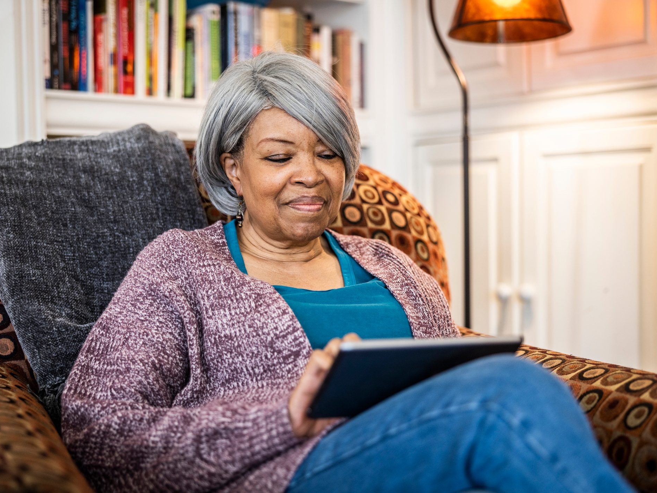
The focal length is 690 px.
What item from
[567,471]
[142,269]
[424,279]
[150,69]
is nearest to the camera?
[567,471]

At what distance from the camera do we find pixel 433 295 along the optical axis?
129cm

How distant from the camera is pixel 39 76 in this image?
1744mm

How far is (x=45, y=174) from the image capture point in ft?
4.05

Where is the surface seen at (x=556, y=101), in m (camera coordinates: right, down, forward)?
(0.63, -0.40, 1.90)

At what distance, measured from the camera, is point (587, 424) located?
76 centimetres

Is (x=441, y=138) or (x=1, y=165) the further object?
(x=441, y=138)

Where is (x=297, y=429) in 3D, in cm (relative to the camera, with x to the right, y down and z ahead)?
(-4, 23, 86)

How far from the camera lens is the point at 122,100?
1.88 m

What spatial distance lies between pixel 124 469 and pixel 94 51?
1.31 metres

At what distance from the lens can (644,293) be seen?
1.73 m

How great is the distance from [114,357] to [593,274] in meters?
1.34

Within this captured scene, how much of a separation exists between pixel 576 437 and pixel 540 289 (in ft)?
4.35

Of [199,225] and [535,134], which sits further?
[535,134]

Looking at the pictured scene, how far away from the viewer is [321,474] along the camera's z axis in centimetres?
82

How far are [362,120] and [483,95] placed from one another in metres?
0.42

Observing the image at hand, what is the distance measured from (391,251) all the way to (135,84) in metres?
0.99

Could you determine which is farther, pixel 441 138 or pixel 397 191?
pixel 441 138

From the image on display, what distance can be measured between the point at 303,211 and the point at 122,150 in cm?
39

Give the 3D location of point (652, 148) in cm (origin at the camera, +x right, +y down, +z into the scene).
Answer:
(79, -24, 168)

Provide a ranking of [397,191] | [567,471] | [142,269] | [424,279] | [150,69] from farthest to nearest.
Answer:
[150,69], [397,191], [424,279], [142,269], [567,471]

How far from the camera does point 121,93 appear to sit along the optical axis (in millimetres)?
1904

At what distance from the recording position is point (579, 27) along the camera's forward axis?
6.00 feet
